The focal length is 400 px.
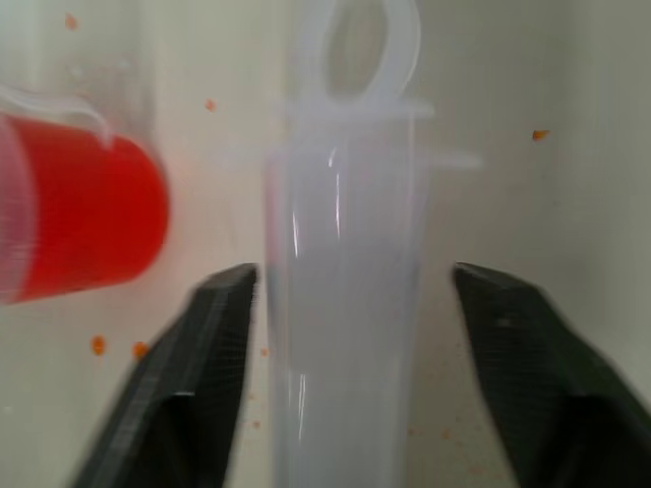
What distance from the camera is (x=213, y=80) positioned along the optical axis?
0.14m

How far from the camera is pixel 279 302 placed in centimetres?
10.5

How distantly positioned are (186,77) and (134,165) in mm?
38

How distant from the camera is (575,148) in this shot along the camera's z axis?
10.0cm

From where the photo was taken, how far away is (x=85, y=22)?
0.17 meters

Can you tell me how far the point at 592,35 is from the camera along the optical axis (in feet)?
0.33

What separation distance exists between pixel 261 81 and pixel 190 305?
0.278 ft

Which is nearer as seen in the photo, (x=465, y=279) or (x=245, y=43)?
(x=465, y=279)

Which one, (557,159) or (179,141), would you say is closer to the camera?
(557,159)

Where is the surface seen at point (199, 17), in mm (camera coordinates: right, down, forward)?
(-42, -79, 139)

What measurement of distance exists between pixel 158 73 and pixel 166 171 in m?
0.04

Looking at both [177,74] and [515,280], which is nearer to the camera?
[515,280]

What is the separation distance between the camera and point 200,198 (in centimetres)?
14.6

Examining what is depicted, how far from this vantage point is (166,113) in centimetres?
15.1

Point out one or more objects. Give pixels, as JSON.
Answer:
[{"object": "barrel", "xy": [346, 306]}]

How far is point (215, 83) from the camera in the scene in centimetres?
13.8

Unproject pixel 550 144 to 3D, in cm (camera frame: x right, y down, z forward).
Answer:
(5.9, -2.5, 10.2)

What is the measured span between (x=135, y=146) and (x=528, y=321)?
15.1 centimetres
